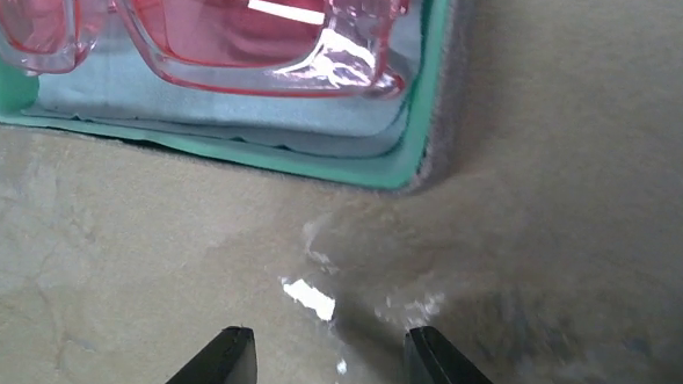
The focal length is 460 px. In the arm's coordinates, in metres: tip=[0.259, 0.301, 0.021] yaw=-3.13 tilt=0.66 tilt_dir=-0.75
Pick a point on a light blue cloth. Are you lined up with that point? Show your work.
Light blue cloth: pixel (225, 109)
Where the gripper would land if lowered vertically: (356, 336)
Offset right in the image ≈ -0.034 m
Offset up in the image ≈ 0.054 m
Image right, in the arm's axes = (cos(yaw), sin(yaw)) = (cos(-3.13), sin(-3.13)) = (-1.000, -0.012)
Image up, in the arm's axes = (-sin(yaw), cos(yaw)) = (0.012, -1.000)
Move = offset right · image right + offset up · image up = -0.034 · (-1.000, -0.012) + 0.054 · (0.012, -1.000) = (0.035, -0.054) m
Target = tip + move = (0.259, 0.301) + (0.035, -0.054) = (0.294, 0.247) m
Length of the move = √(0.035² + (-0.054)²) = 0.064 m
Lined up (within 0.02 m)? 0.064 ≥ 0.02, so no
